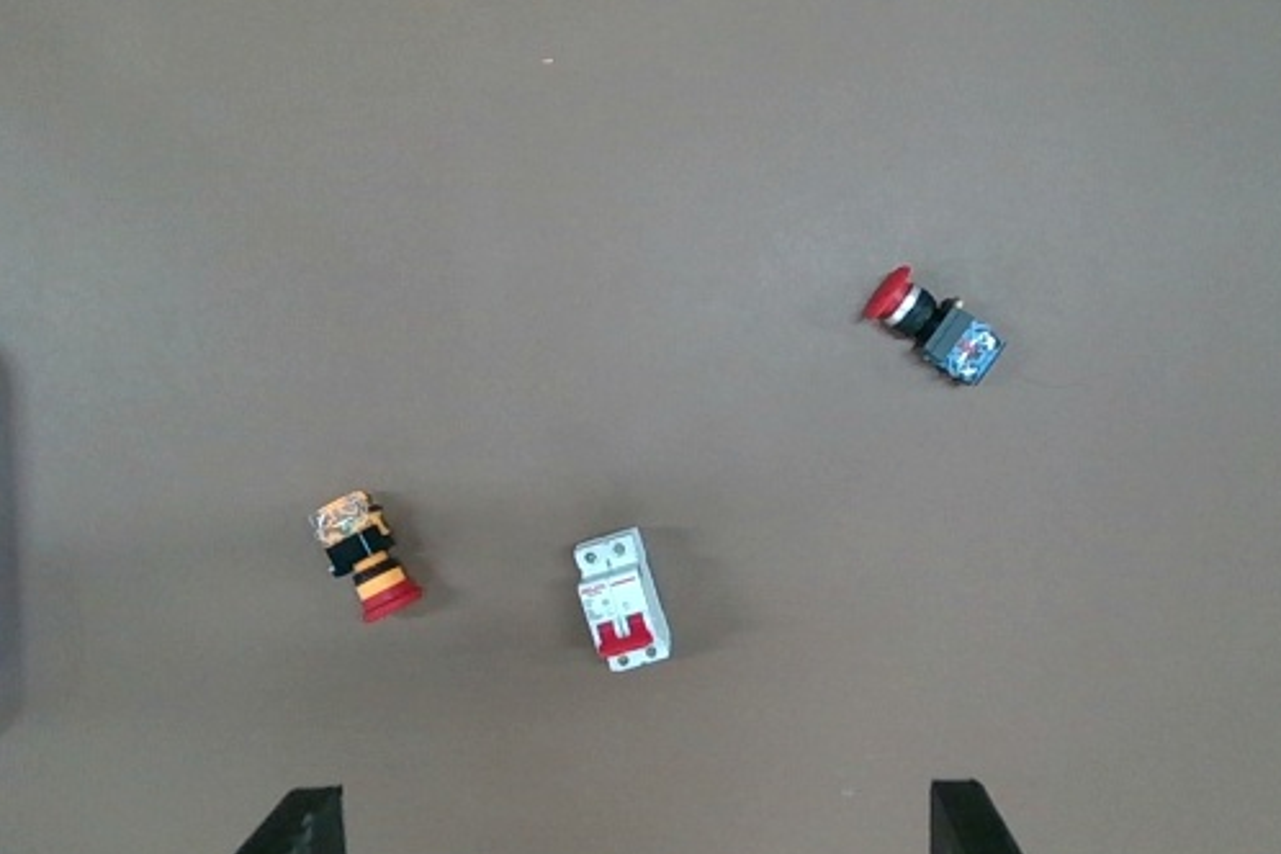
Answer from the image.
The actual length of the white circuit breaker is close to 7.6 centimetres.
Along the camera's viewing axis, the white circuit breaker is 56.4 centimetres out.
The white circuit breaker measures 4.2 centimetres across.
